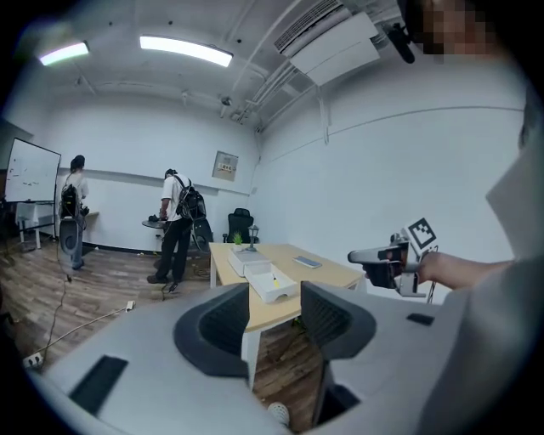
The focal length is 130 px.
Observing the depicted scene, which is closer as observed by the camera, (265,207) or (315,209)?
(315,209)

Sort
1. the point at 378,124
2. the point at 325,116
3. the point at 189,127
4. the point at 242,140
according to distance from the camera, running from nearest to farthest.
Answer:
the point at 378,124 < the point at 325,116 < the point at 189,127 < the point at 242,140

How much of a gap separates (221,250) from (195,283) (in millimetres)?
1067

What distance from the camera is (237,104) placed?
1.996 meters

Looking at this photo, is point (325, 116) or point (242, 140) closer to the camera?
point (325, 116)

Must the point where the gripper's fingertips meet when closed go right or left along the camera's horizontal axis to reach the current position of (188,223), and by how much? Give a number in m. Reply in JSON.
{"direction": "left", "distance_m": 1.113}

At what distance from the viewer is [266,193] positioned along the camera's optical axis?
7.760ft

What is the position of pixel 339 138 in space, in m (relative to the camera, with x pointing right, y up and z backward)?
(0.731, 0.862, -1.191)

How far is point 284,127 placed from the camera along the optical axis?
2.094 metres

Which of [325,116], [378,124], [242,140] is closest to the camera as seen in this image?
[378,124]

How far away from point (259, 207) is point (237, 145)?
58.07 inches

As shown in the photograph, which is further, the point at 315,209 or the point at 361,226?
the point at 315,209

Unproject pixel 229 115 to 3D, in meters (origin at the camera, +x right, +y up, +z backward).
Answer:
(-0.967, 2.232, -2.313)

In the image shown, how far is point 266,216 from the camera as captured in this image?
2.281m

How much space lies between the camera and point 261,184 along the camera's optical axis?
256.3 centimetres

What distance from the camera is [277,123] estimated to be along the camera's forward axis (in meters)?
2.312

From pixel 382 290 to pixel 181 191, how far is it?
2212 millimetres

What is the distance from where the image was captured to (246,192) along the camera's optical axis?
9.102ft

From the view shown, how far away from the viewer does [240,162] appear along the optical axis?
263.4 centimetres

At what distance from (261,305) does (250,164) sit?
280.6 centimetres

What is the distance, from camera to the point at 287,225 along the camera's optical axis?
1777 mm

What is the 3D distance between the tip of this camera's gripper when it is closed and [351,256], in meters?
0.216

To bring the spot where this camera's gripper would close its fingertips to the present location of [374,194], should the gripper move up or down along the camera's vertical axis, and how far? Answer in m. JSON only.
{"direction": "up", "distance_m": 0.237}

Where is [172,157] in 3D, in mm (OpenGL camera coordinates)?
(-1863, 1112, -1909)

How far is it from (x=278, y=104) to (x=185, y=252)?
120.69 inches

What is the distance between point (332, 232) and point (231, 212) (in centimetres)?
209.2

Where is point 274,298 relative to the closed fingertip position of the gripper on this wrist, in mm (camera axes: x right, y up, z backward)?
(0, -292, -378)
